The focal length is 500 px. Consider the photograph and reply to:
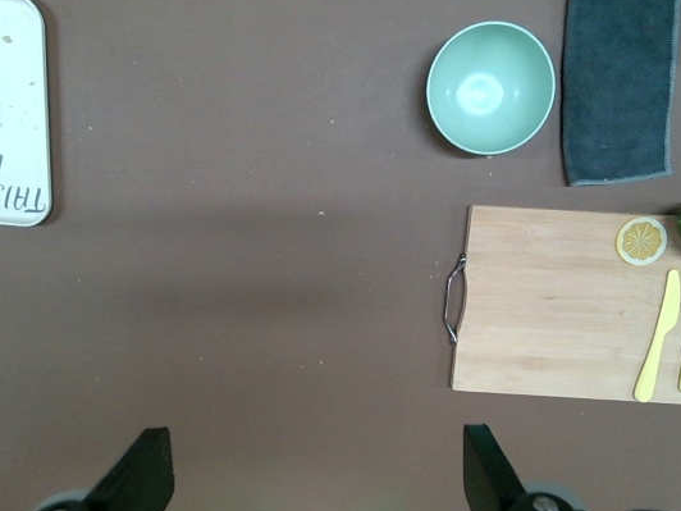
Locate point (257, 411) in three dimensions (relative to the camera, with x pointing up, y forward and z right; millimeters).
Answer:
(-207, 658, -109)

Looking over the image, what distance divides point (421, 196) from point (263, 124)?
8.05 inches

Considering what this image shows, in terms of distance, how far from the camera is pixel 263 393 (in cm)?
65.2

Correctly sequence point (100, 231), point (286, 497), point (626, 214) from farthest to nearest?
point (286, 497) → point (100, 231) → point (626, 214)

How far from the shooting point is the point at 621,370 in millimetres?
613

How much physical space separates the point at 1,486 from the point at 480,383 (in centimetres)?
67.7

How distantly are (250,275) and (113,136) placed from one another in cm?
23.1

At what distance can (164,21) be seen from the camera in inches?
21.99

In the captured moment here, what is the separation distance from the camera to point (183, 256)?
617 millimetres

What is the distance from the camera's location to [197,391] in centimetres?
65.5

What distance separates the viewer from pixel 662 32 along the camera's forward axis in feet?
1.754

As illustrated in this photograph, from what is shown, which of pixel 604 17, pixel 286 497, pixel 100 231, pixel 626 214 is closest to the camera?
pixel 604 17

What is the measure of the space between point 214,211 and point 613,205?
18.85 inches

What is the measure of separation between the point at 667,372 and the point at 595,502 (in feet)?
0.679

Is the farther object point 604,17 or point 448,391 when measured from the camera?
point 448,391

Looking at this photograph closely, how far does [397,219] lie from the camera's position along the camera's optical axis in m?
0.595

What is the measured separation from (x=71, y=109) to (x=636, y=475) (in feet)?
2.811

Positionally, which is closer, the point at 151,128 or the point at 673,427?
the point at 151,128

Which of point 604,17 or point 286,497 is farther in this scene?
point 286,497

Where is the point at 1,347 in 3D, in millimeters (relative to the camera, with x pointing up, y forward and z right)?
(-121, 655, -445)

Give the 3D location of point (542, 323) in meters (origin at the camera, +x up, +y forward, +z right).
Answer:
(-0.084, 0.606, 0.250)

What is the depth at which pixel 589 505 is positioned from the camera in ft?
2.169

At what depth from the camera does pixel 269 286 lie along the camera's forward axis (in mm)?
620
